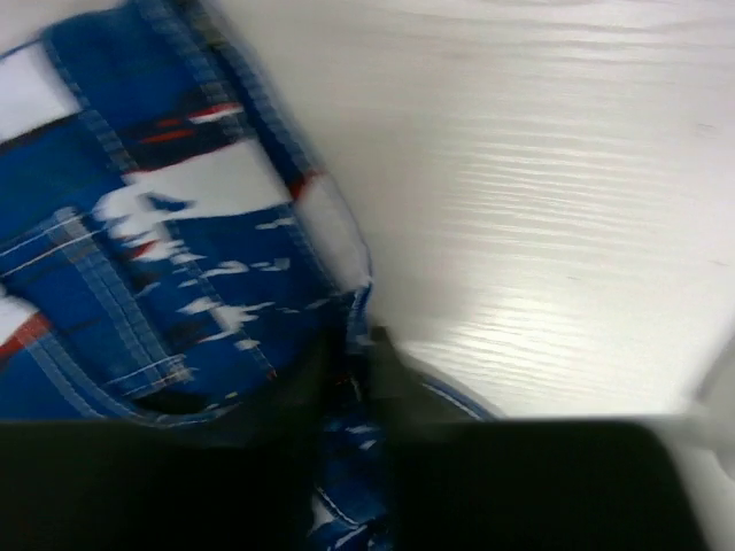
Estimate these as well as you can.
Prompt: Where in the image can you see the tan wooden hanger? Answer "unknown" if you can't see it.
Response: unknown

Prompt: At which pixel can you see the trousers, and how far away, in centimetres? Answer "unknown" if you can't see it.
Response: (x=172, y=231), 12.4 cm

